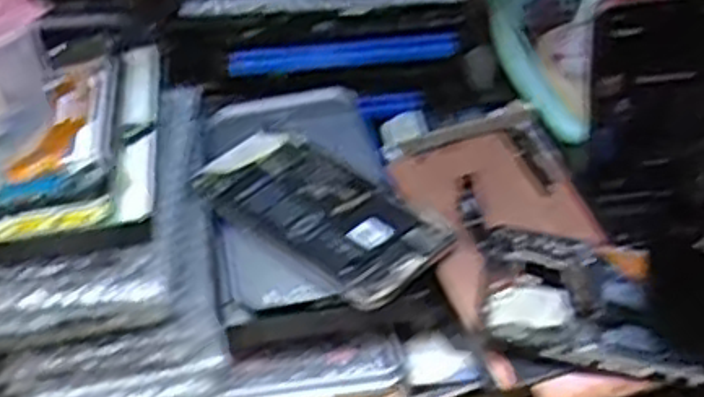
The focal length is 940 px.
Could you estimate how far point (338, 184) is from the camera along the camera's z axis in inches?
20.26

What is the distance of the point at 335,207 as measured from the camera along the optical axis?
1.645 feet

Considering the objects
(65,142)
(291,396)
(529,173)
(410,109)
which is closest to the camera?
(65,142)

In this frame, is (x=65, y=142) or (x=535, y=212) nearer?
(x=65, y=142)

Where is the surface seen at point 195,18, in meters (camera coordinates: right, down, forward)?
(-0.091, -0.104, 0.547)

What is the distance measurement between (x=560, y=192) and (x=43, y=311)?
0.274 metres

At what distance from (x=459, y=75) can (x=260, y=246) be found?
217 millimetres

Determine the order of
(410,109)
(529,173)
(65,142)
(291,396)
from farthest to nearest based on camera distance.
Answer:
1. (410,109)
2. (529,173)
3. (291,396)
4. (65,142)

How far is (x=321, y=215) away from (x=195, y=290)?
0.080 meters

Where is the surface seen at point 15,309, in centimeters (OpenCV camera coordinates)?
(-14.6, 4.8, 40.5)

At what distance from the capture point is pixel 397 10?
1.868 ft

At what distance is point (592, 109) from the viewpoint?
0.510m

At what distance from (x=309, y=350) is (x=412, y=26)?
21.5cm

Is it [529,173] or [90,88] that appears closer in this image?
[90,88]

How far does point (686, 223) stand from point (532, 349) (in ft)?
0.520

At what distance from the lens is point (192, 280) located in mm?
460

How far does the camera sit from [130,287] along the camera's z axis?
0.408 meters

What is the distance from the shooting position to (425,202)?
0.501 m

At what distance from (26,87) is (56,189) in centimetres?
5.2

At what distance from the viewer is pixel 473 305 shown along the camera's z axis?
46.1 cm

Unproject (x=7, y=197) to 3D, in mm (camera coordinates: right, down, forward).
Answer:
(-149, 0, 404)

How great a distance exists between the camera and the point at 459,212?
0.486 metres
